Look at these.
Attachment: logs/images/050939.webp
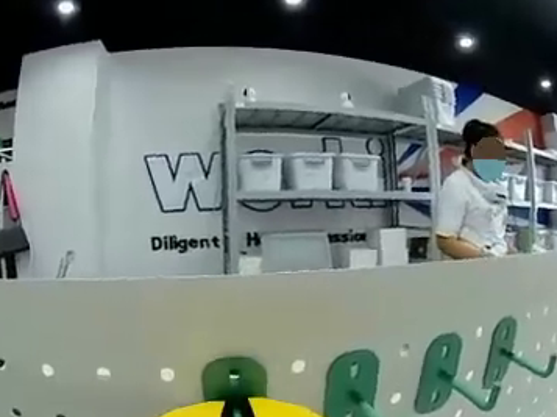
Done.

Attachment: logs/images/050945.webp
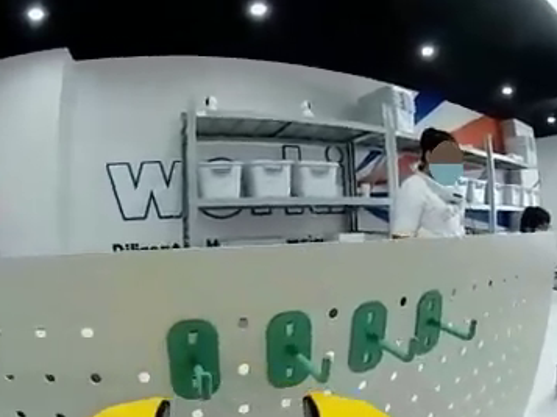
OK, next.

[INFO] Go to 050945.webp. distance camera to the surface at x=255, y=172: 211 cm
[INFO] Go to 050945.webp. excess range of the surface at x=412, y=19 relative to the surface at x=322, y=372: 236 cm
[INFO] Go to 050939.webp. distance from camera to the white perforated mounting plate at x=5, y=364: 9 cm
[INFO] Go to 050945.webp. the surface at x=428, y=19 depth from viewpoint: 246 cm
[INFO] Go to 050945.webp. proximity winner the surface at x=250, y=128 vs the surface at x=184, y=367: the surface at x=184, y=367
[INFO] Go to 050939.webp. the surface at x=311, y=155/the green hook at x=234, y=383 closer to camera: the green hook at x=234, y=383
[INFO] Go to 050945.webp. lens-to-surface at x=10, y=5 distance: 163 cm
